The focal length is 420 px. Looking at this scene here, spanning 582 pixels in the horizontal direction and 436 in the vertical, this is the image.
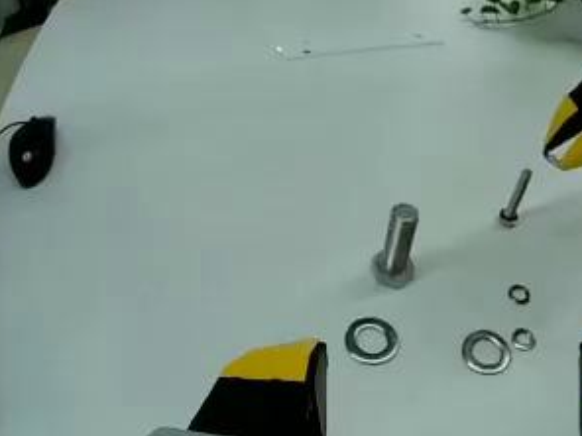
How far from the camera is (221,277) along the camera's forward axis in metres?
0.320

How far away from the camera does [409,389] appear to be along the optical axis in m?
0.251

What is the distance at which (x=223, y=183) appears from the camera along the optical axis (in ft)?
1.292

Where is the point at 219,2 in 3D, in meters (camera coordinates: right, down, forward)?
(-0.179, -0.426, 0.781)

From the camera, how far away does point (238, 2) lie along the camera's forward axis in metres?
0.776

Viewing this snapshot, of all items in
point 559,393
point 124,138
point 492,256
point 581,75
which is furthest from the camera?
point 581,75

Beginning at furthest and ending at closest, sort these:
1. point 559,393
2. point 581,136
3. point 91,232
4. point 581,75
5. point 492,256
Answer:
point 581,75, point 91,232, point 492,256, point 581,136, point 559,393

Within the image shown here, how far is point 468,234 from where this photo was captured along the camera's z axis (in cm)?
34.3

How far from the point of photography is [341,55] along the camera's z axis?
0.598 m

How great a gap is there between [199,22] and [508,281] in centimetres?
66.2

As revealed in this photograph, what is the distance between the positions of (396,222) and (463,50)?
531 millimetres

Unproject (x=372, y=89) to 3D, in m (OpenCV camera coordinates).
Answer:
(0.103, -0.169, 0.523)

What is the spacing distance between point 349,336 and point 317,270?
6.2 cm

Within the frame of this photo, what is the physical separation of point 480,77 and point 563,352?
0.464m

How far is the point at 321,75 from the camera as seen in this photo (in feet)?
1.805

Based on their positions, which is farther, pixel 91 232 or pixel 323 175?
pixel 323 175

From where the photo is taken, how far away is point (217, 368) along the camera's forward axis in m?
0.269

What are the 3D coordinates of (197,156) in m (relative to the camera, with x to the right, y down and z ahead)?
(-0.099, -0.060, 0.424)

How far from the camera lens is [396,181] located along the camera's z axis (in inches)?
15.49

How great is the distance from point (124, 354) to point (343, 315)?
6.46 inches

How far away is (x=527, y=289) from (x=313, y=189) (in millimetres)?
211

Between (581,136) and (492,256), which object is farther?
(492,256)

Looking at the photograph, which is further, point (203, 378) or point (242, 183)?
point (242, 183)
